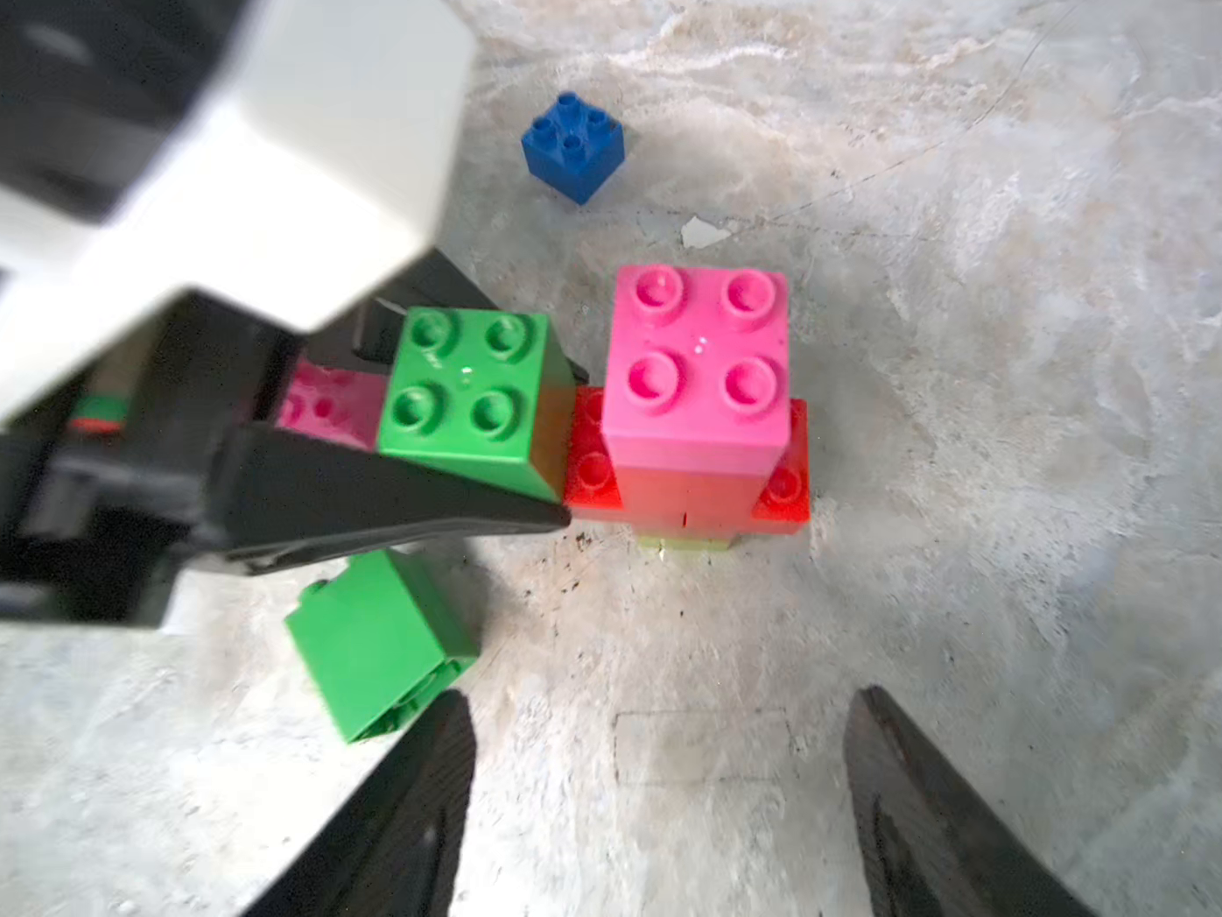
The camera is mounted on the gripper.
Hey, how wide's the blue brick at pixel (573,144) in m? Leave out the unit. 0.038
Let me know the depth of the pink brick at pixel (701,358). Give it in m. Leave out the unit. 0.109
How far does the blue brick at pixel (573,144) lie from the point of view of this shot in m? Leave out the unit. 0.249
